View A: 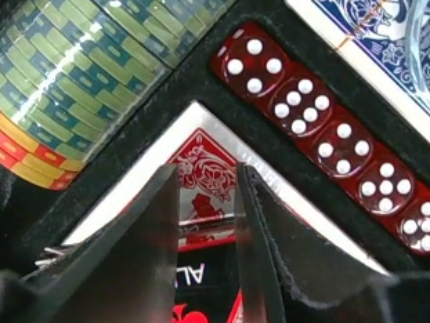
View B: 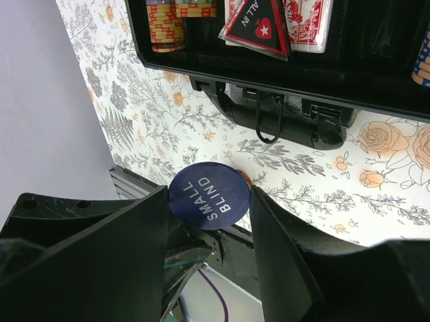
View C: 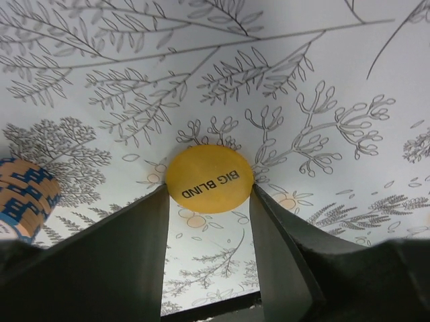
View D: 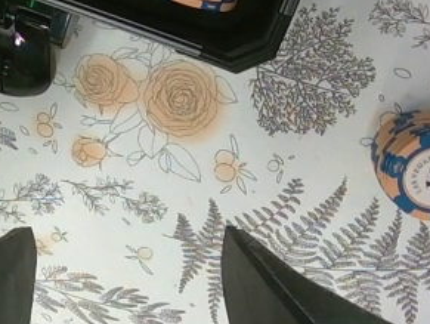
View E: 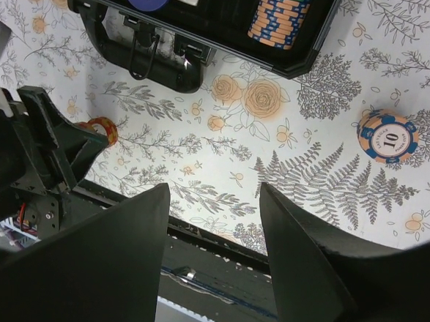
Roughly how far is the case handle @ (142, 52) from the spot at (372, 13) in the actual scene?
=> ~21.6 centimetres.
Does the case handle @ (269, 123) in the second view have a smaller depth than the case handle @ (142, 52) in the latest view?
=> Yes.
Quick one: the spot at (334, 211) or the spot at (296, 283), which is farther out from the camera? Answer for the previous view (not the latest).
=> The spot at (334, 211).
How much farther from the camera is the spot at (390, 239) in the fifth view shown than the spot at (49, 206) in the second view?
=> 11.8 centimetres.
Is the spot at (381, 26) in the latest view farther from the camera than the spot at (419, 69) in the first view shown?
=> Yes.
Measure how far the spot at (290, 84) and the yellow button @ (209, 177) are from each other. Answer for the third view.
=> ~6.0 centimetres.
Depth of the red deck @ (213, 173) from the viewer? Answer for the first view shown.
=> ~15.5 centimetres.
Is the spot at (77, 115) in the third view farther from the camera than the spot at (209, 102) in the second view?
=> No.
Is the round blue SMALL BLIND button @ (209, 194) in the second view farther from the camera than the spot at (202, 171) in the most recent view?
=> No.
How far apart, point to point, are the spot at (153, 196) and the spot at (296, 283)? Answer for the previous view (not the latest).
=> ~20.9 centimetres.
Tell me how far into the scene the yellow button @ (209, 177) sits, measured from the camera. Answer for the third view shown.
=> ~13.9 centimetres.
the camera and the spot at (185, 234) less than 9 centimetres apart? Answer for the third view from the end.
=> No.
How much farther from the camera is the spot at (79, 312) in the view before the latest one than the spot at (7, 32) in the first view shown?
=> 21.3 centimetres.
